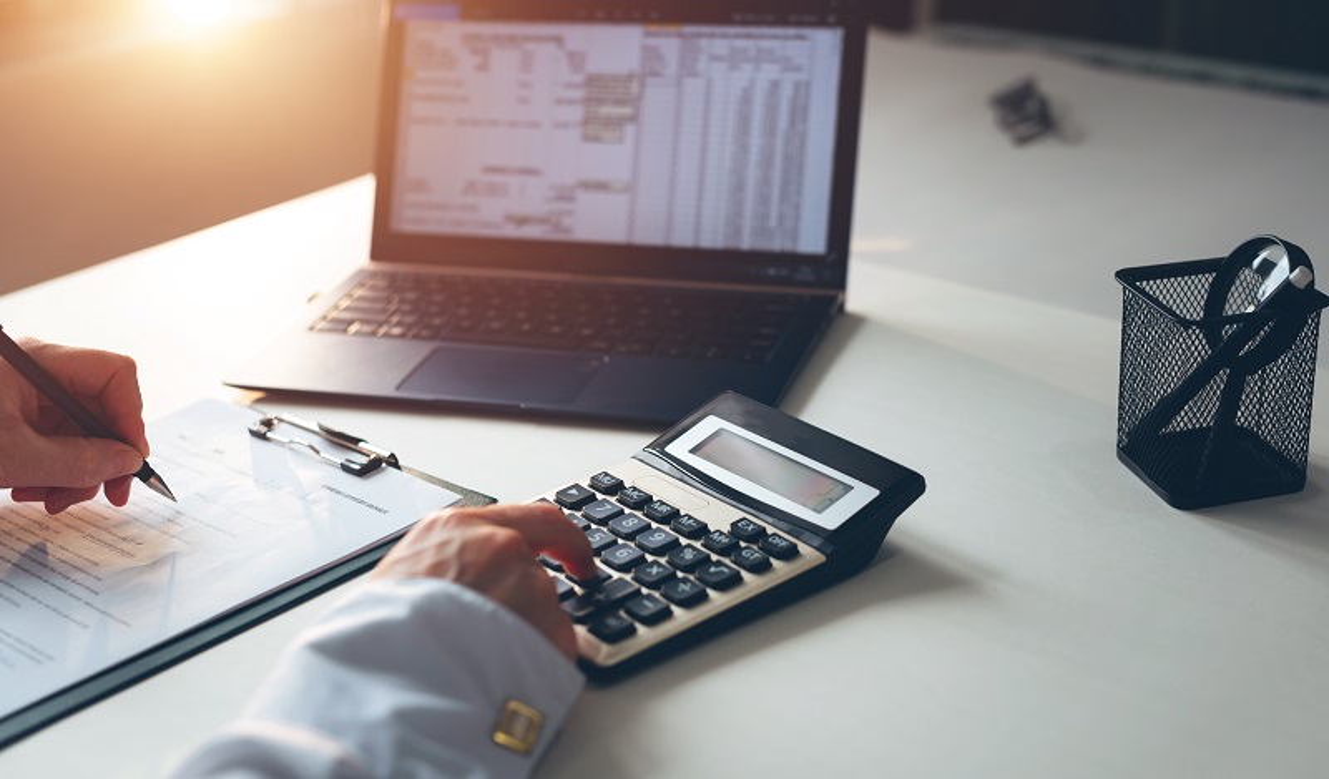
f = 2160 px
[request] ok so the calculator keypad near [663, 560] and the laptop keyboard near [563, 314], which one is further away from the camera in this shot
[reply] The laptop keyboard.
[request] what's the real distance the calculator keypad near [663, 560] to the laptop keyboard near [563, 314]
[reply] 314mm.
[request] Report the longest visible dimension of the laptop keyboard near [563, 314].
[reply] 265mm.
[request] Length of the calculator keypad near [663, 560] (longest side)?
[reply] 120mm.
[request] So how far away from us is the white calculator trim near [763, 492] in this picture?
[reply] 1001mm.
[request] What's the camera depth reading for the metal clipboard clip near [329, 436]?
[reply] 1083mm.
